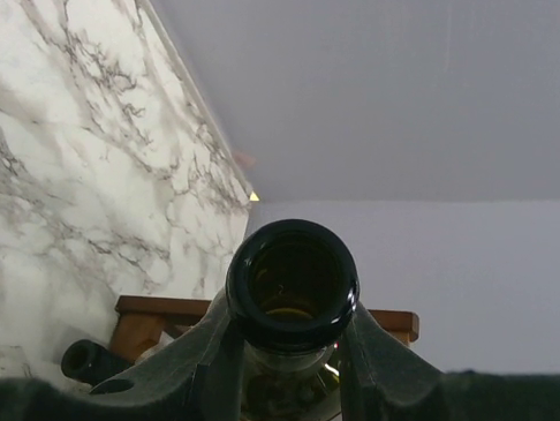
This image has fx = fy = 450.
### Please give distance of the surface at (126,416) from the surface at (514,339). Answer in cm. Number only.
62.1

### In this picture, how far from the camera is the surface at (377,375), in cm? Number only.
7.4

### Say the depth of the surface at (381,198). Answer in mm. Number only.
721

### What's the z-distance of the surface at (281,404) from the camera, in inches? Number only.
5.4

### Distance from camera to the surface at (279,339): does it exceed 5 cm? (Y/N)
Y

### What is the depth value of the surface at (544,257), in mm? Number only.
604

